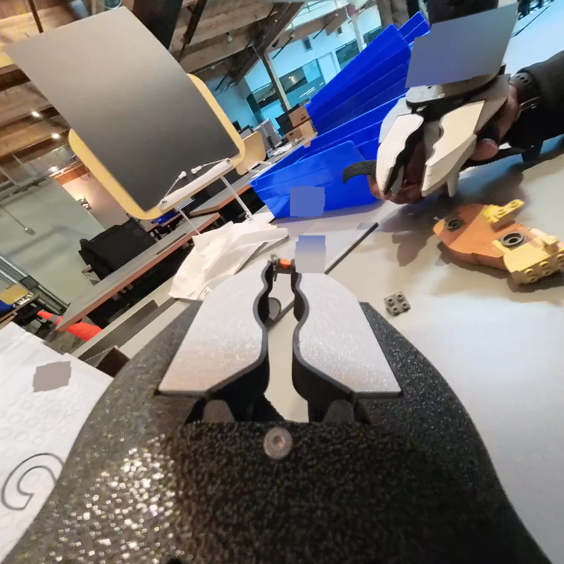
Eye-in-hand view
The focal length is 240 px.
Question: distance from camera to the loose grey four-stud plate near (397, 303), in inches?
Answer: ~7.8 inches

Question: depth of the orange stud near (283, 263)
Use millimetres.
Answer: ~138 millimetres

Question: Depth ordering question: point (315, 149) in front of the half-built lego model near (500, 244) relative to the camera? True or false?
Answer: false

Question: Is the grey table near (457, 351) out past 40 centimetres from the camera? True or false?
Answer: false

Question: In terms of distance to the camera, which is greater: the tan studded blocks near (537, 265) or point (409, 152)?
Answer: point (409, 152)

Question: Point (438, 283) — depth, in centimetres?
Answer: ~20.2 centimetres

